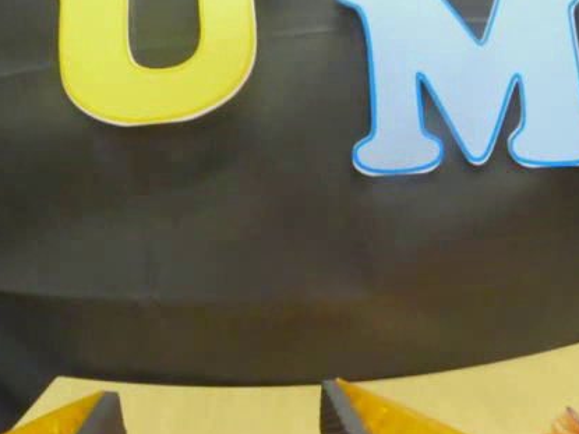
Prompt: From where this photo was taken, how far away is the surface at (x=456, y=264)? (Unit: m) Round it.
Response: 0.65

Prompt: Find the depth of the surface at (x=465, y=345). (Unit: m) Round it.
Response: 0.70

Prompt: So how far away from us is the surface at (x=349, y=53) in this picture? (Unit: m) Round it.
Response: 0.63

